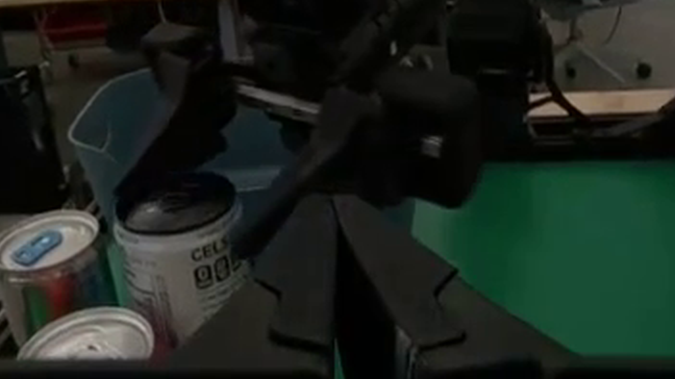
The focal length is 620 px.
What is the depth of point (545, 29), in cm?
57.8
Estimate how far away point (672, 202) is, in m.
0.507
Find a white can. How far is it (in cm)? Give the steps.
Pixel: (187, 274)
Endpoints: (125, 274), (227, 248)
Span in the image = sqrt((227 - 125)**2 + (274 - 248)**2) = 105 px
Physical span ~ 4.6 cm
Depth = focal length * physical span / span in the image = 620 * 4.6 / 105 = 27.2 cm
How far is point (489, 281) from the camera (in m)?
0.439
